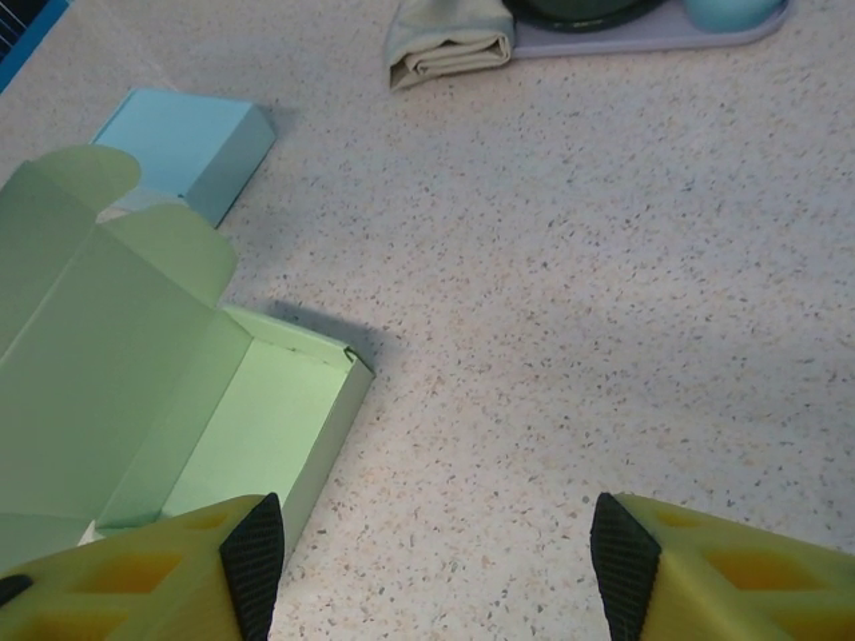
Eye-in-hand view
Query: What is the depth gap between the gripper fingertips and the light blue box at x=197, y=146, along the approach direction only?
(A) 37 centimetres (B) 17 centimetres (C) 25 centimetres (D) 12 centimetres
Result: (A) 37 centimetres
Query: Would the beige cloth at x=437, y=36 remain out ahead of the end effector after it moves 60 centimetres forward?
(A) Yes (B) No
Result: (B) No
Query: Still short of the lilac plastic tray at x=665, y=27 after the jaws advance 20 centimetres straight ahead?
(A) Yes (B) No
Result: (A) Yes
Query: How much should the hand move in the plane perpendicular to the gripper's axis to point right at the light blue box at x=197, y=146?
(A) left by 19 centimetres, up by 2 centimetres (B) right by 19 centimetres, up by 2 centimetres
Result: (A) left by 19 centimetres, up by 2 centimetres
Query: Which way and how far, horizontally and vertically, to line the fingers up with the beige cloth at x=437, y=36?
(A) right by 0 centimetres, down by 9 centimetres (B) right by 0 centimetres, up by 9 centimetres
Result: (B) right by 0 centimetres, up by 9 centimetres
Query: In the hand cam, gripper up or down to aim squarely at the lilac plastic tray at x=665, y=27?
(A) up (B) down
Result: (A) up
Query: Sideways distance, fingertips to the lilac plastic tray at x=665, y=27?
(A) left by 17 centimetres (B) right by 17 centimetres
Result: (B) right by 17 centimetres
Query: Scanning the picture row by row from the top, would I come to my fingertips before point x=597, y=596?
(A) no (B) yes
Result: (B) yes
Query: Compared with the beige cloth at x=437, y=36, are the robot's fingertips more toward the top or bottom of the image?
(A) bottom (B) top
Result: (A) bottom
